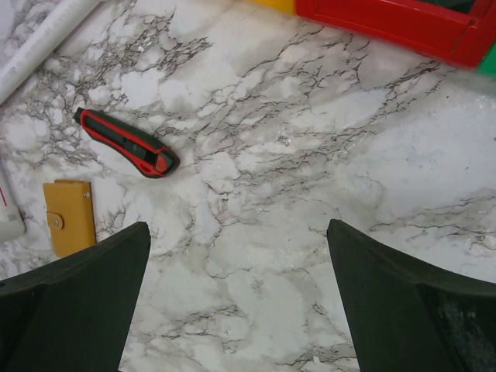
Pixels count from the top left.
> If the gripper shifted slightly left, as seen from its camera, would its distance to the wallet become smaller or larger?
smaller
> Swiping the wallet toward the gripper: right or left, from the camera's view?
right
